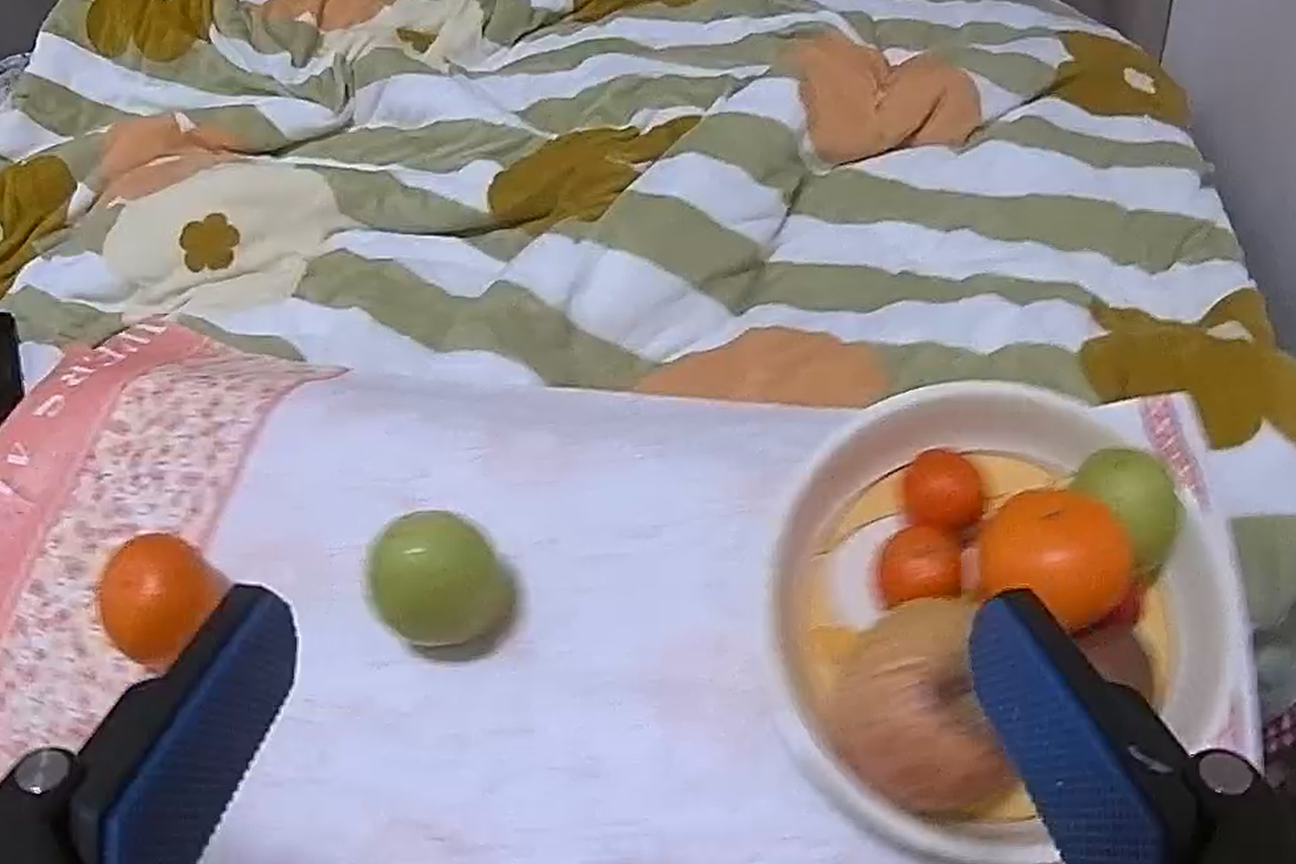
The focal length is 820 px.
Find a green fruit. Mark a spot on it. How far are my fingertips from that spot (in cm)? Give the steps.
Where the fingertips would meet: at (631, 593), depth ~ 12.9 cm
Green fruit: at (434, 574), depth ~ 28.3 cm
Forward = object depth - fingertip depth = 28.3 - 12.9 = 15.4 cm
Right of the fingertips ~ -7.0 cm
Down from the fingertips ~ 3.8 cm
Distance = sqrt(forward**2 + right**2 + down**2) = sqrt(15.4**2 + (-7.0)**2 + 3.8**2) = 17.3 cm
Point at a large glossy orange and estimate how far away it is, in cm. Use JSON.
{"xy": [1059, 544], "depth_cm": 24.2}
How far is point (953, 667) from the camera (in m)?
0.222
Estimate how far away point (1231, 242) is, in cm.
64.6
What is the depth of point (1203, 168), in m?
0.711
